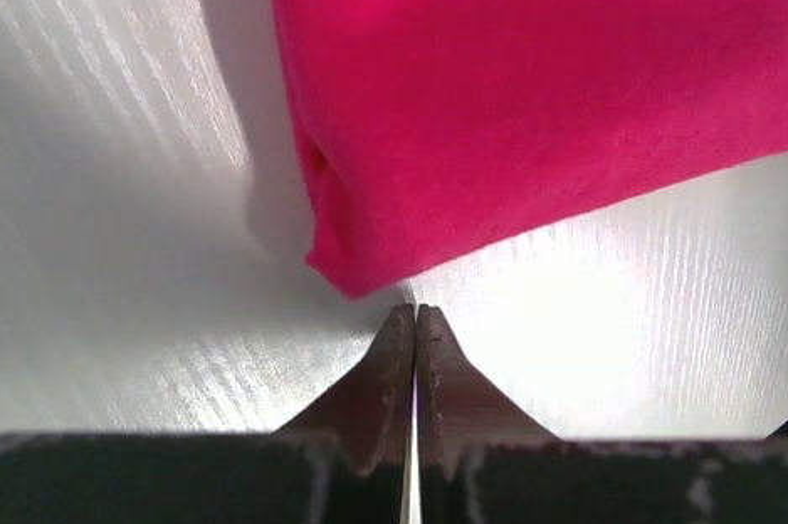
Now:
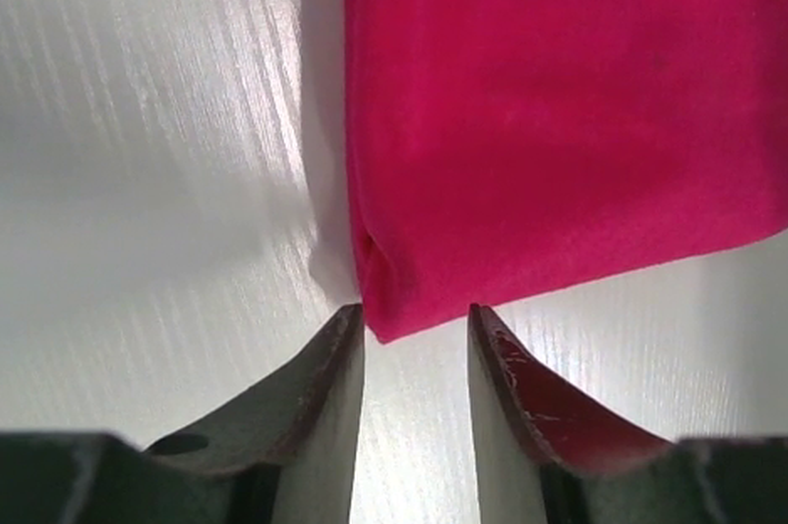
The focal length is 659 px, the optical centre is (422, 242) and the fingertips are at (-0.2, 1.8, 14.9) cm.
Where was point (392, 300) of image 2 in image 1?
[358, 241]
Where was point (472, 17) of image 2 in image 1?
out of view
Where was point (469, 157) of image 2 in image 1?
[470, 13]
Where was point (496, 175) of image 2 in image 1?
[510, 42]
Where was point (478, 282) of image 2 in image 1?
[484, 209]
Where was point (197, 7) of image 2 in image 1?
out of view
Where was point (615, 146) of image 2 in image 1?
out of view
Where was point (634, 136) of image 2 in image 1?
out of view
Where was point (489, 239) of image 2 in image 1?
[501, 141]
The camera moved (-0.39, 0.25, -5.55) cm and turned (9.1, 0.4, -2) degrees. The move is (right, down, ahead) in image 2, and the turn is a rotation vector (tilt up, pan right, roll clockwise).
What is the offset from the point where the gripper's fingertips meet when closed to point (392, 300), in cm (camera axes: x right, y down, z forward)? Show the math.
In image 1: (358, 241)
Lens distortion: small
Without the rotation = (358, 241) rotated by (-9.1, -0.4, 2) degrees = (351, 344)
Parallax in y = 344 − 300 = 44 px
Pixels from centre = 344 − 242 = 102 px
Depth = (focal length × move down − pixels from centre × move ahead) / parallax = (659 × 0.25 − 102 × (-5.55)) / 44 = (164.75 − (-566.1)) / 44 = 730.85 / 44 = 16.6 cm
Right of the camera = (x − centre x) × depth / focal length = (392 − 422) × 16.6 / 659 = -0.8 cm
Down from the camera = (y − centre y) × depth / focal length = (300 − 242) × 16.6 / 659 = 1.5 cm
From the fingertips = (right, down, depth) − fingertips = (-0.8, 1.5, 16.6) − (-0.2, 1.8, 14.9) = (-0.6, -0.3, 1.7) cm
Between the fingers? maybe
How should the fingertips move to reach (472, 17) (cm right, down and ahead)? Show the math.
In image 1: out of view, so can't triangulate
Depth ≈ 16.2 cm
Right of the camera = (x − centre x) × depth / focal length = (472 − 422) × 16.2 / 659 = 1.2 cm
Down from the camera = (y − centre y) × depth / focal length = (17 − 242) × 16.2 / 659 = -5.5 cm
From the fingertips = (right, down, depth) − fingertips = (1.2, -5.5, 16.2) − (-0.2, 1.8, 14.9) = (1.4, -7.3, 1.3) cm
Between the fingers? no
